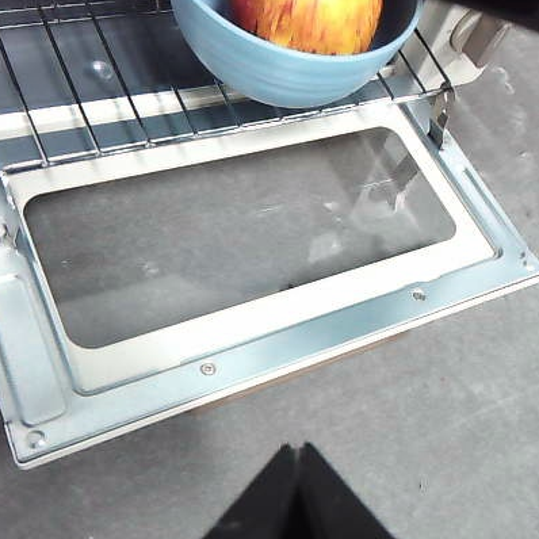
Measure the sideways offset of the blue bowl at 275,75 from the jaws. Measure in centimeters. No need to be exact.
Left by 1 centimeter.
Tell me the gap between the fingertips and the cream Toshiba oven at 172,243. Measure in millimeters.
Roughly 258 millimeters.
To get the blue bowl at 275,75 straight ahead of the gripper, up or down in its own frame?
You'd move up.
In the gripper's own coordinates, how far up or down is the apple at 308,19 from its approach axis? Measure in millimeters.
Move 97 millimeters up.
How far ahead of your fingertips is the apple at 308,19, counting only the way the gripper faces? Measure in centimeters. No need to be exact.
Roughly 20 centimeters.
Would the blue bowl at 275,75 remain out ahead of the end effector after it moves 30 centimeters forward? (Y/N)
N.
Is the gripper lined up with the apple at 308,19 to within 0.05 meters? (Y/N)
N.
